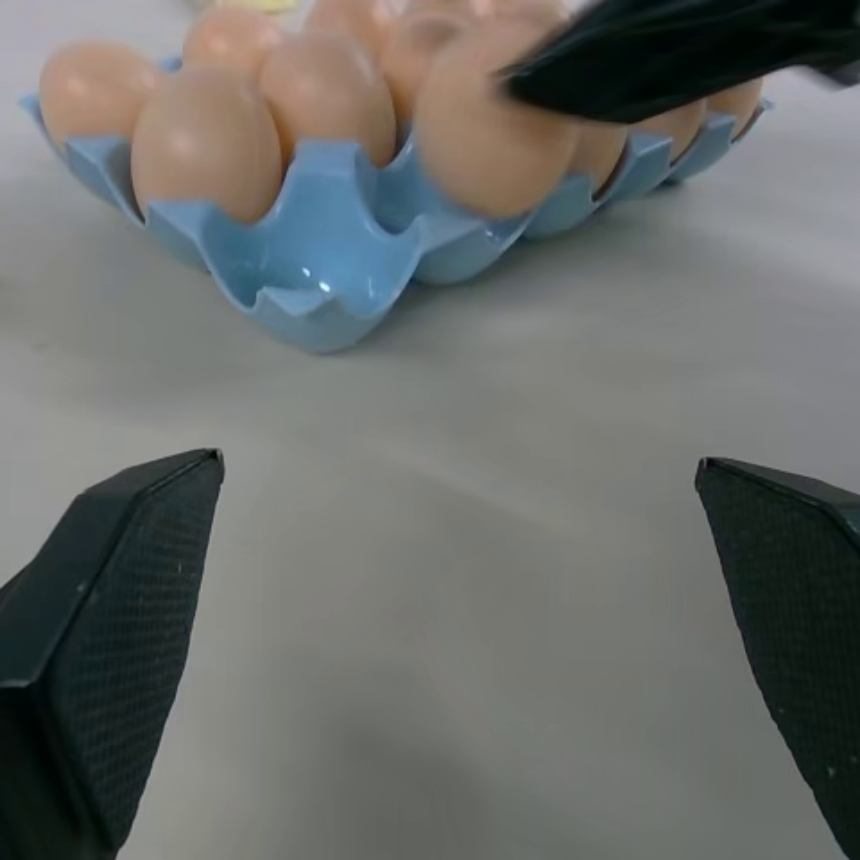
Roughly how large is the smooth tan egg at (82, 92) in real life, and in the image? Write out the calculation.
Physical size ≈ 3.2 cm
Edge pixels: (39, 98), (160, 82)
Apparent size = √((160 - 39)² + (98 - 82)²) = 122 px
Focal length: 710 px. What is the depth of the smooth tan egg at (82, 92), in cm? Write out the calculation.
Depth = focal length · physical size / apparent size = 710 · 3.2 / 122 = 18.6 cm
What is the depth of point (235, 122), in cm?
17.4
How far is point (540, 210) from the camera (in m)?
0.202
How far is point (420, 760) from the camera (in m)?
0.112
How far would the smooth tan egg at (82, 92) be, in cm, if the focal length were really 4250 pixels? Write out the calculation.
Depth = focal length · physical size / apparent size = 4250 · 3.2 / 122 = 111.5 cm
